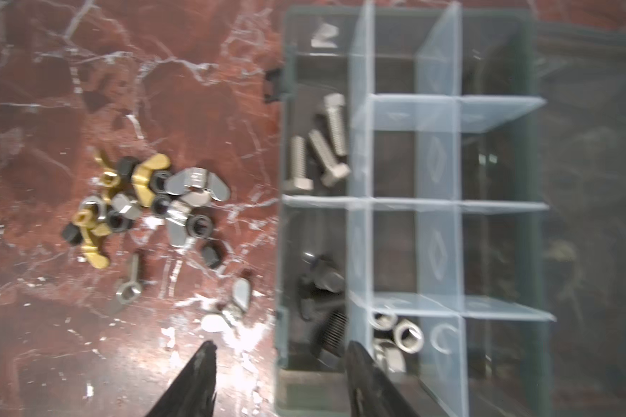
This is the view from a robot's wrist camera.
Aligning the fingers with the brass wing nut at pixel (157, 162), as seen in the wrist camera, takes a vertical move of 1.0 inches up.
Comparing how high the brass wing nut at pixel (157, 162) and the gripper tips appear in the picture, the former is higher.
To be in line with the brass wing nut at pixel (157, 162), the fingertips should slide 4.7 inches to the left.
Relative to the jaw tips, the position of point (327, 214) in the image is higher.
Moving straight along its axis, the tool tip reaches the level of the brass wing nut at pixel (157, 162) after 6.4 inches.
